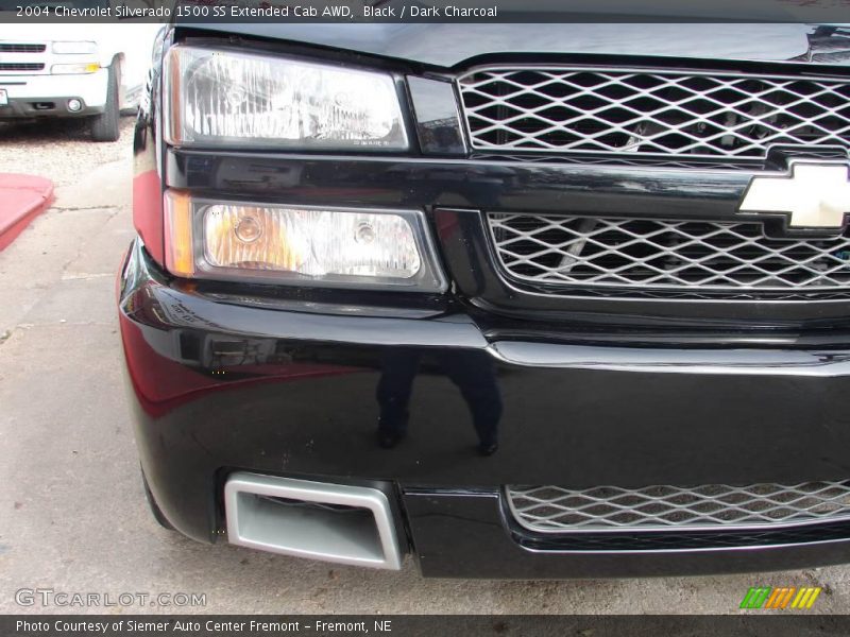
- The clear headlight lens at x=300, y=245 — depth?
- roughly 175 centimeters
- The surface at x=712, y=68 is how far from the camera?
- roughly 173 centimeters
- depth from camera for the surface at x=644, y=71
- roughly 172 centimeters
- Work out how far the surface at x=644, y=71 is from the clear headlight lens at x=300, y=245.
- roughly 64 centimeters
